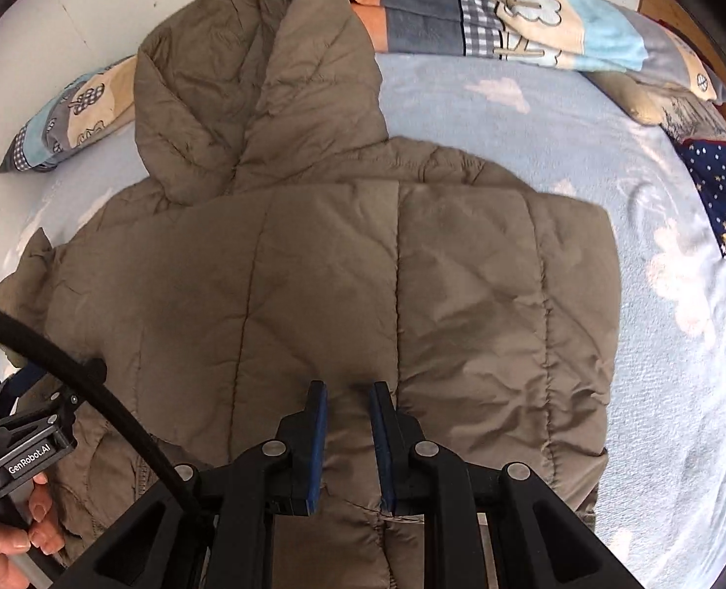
Please estimate how far the point at (378, 237) lies from the point at (369, 336). Give it in inches. Answer: around 2.0 inches
How far into the scene is the point at (378, 237), counting from the camera? Give it in inches. Answer: around 5.9 inches
is the point at (560, 101) behind the point at (397, 467) depth-wise
(Y/N) Answer: Y
For the log: distance between the point at (560, 101) and the point at (328, 298)? Give it in inches. Answer: around 17.7 inches
What's the depth to the point at (369, 336)? Give it in inches. Answer: around 5.1 inches
